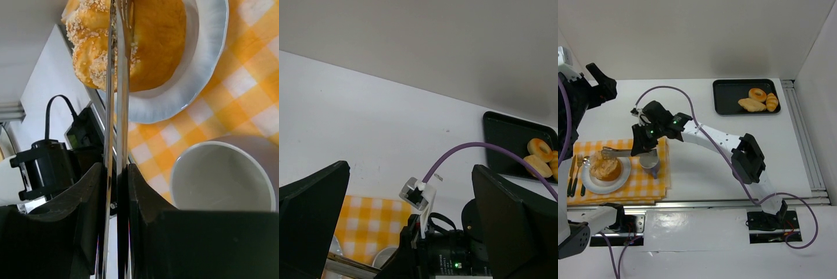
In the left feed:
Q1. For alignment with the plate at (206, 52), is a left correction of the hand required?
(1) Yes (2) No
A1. (2)

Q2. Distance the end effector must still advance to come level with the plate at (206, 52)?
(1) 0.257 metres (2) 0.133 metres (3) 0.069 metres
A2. (2)

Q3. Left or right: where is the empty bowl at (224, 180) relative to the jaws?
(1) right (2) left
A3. (1)

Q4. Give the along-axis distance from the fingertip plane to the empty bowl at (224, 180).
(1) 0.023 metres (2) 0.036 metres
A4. (2)

